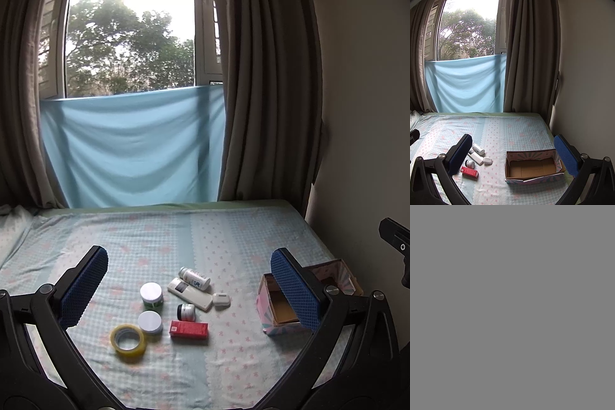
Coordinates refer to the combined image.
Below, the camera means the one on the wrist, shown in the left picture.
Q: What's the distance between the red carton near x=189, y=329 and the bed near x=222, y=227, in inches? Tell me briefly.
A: Close to 20.1 inches.
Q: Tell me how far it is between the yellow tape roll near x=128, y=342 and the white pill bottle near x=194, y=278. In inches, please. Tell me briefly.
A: Close to 11.9 inches.
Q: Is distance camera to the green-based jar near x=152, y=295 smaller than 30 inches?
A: yes
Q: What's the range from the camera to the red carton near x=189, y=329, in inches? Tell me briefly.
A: Somewhere near 17.8 inches.
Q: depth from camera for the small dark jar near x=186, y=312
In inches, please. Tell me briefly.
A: It's 19.4 inches away.
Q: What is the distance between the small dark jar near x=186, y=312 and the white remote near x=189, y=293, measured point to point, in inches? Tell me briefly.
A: Looks like 3.6 inches.
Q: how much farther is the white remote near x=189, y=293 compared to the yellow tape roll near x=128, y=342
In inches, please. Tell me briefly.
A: Roughly 6.3 inches farther from the camera.
